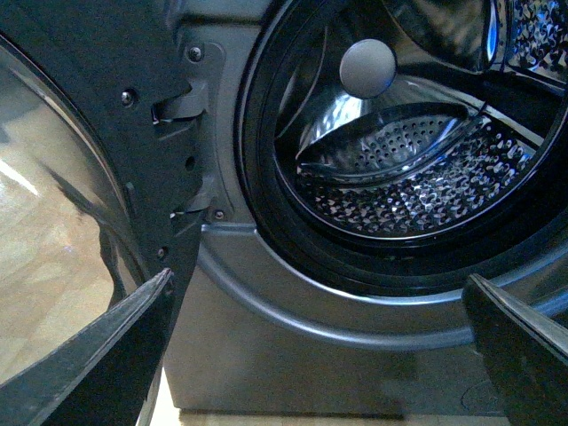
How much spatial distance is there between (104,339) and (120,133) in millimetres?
175

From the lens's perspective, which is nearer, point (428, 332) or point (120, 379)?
point (120, 379)

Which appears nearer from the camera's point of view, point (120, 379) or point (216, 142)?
point (120, 379)

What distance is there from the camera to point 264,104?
0.984 feet

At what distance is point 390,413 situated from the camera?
570mm

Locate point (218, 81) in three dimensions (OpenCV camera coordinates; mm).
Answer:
(-53, -112, 288)

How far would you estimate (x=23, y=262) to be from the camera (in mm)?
140

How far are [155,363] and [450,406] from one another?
0.606 meters

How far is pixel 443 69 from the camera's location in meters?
0.672

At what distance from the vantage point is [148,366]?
0.085 metres

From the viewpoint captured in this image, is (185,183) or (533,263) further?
(533,263)

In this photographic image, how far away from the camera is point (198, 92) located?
10.99 inches

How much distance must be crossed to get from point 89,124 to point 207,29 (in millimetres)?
127

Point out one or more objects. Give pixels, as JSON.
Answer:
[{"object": "open door", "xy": [53, 222]}]

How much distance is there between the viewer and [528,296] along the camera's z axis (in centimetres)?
42.8

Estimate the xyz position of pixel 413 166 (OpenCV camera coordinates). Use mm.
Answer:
(259, -104, 708)

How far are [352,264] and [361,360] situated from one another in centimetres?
14.7

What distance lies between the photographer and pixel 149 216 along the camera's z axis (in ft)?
0.849
